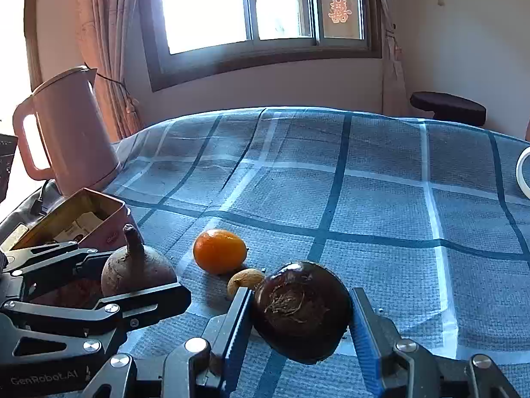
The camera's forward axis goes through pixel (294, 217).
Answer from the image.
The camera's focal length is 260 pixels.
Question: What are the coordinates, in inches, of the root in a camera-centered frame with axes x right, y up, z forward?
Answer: (-3.5, -0.9, 4.8)

